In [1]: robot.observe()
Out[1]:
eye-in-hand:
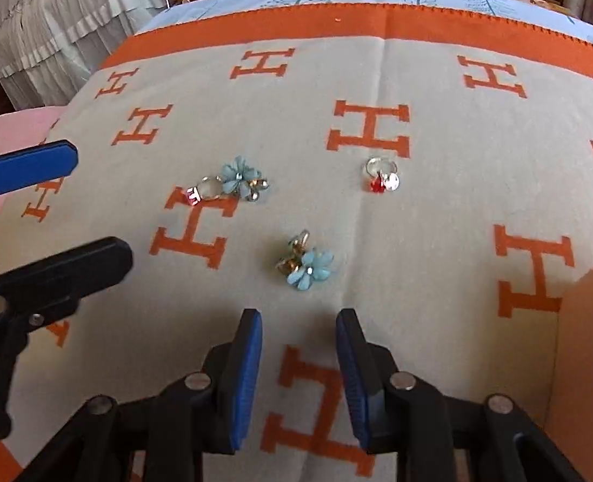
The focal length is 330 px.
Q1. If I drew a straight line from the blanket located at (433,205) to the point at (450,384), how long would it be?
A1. about 3.2 inches

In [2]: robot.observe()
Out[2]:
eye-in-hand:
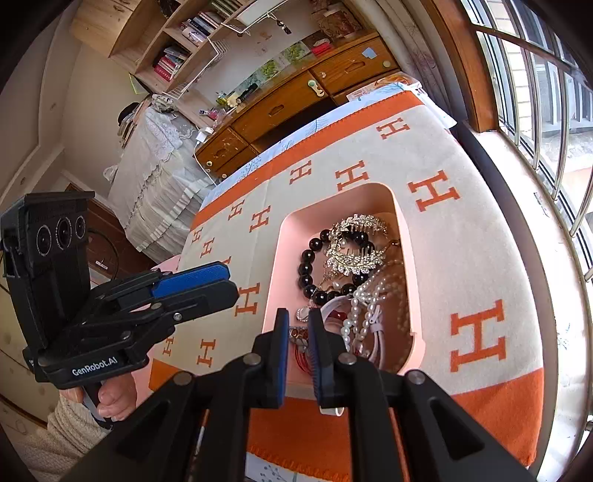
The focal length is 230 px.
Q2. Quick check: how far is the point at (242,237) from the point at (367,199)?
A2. about 9.7 inches

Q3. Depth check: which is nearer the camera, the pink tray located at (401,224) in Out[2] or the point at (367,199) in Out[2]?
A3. the pink tray located at (401,224) in Out[2]

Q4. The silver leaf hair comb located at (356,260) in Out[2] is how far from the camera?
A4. about 7.8 inches

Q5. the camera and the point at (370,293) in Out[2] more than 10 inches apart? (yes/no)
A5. no

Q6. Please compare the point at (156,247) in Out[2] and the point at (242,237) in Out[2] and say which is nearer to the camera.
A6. the point at (242,237) in Out[2]

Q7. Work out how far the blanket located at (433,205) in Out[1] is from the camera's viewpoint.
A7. about 5.8 inches

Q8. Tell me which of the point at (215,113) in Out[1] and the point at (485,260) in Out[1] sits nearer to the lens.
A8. the point at (485,260) in Out[1]

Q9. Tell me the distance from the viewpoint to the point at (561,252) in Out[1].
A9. about 4.8 inches

